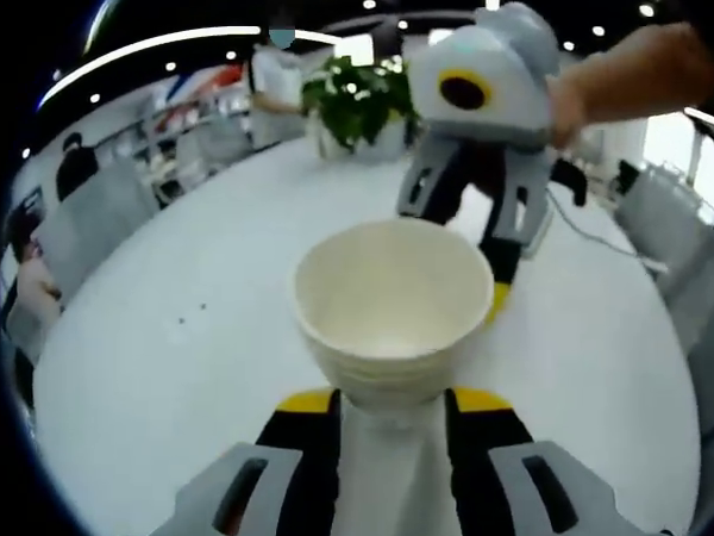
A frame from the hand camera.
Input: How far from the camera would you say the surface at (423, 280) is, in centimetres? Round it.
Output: 12 centimetres
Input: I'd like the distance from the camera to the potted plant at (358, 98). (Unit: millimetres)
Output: 469 millimetres
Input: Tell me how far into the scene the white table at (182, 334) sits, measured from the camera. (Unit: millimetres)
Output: 225 millimetres
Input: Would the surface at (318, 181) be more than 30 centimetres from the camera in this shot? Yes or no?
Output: yes
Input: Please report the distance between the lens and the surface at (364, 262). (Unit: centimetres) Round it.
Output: 12 centimetres
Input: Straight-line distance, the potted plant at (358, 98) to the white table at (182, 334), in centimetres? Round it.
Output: 54 centimetres
